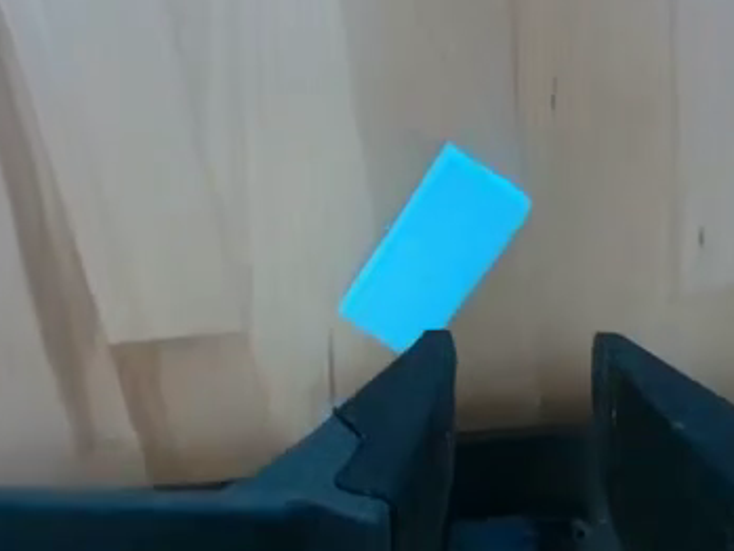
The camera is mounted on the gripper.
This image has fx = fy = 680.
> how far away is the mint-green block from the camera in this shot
21 centimeters
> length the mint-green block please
6 centimeters
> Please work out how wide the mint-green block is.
3 centimeters
